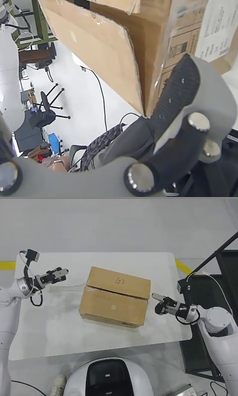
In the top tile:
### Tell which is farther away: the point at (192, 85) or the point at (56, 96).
The point at (56, 96)

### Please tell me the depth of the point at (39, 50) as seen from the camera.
About 9.4 feet

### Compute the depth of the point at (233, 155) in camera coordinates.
About 2.4 feet

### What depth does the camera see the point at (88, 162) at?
About 3.8 feet

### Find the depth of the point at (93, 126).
About 8.5 feet

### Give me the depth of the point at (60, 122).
About 12.8 feet

